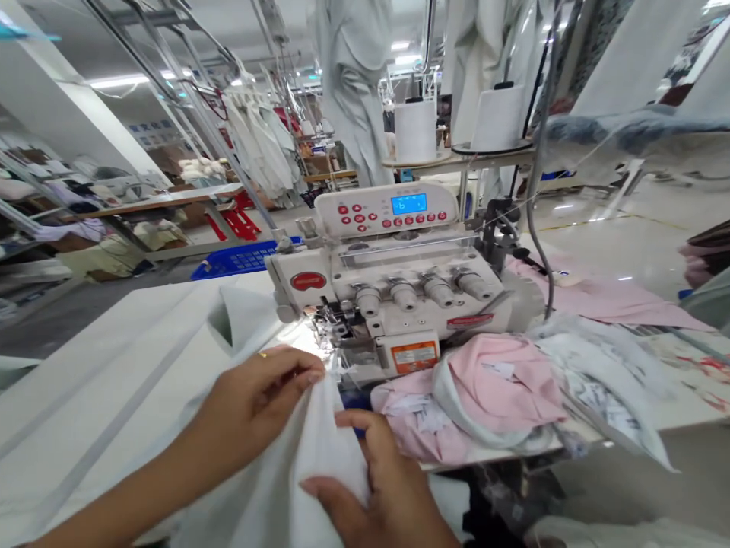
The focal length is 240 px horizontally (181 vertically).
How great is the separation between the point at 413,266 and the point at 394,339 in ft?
0.360

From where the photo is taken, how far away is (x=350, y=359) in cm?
29.0

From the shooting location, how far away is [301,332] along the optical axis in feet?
0.980

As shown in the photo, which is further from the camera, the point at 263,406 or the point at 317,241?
the point at 317,241

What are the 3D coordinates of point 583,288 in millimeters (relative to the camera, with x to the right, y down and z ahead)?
(402, 34, 419)

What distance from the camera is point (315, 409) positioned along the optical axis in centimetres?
22.2

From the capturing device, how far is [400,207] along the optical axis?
0.890 feet

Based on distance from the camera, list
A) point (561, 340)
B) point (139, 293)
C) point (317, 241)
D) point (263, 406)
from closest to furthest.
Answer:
1. point (263, 406)
2. point (317, 241)
3. point (561, 340)
4. point (139, 293)

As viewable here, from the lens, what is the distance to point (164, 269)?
9.429 feet

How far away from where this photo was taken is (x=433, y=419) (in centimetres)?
24.8

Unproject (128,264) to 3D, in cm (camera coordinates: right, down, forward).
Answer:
(-255.0, -14.0, 279.9)

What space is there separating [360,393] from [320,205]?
31.5 cm

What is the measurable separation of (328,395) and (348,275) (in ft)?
0.482

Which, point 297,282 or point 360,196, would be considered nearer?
point 297,282

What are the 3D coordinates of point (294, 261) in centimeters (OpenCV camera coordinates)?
(-6.4, -1.5, 22.5)

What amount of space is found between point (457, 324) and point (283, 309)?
19.8cm

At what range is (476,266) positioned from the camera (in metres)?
0.237

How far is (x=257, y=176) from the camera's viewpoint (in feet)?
8.141

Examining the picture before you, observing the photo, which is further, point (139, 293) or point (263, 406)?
point (139, 293)

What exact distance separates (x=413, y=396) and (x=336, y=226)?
0.276m

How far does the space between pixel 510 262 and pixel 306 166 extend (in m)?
1.798

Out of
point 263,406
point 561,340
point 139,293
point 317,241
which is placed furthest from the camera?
point 139,293

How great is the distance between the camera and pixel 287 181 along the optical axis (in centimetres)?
235.8
